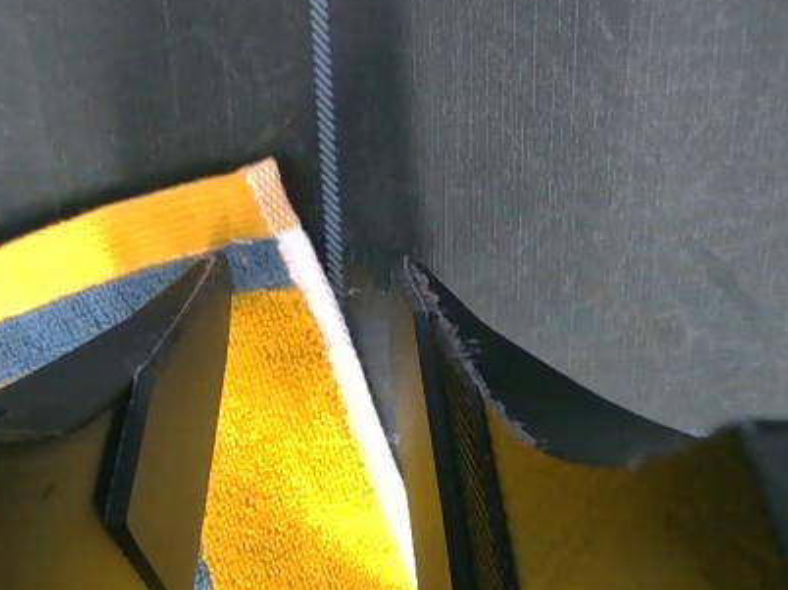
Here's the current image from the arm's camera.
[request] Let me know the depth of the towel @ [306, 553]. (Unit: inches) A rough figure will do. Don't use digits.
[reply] Seven inches.
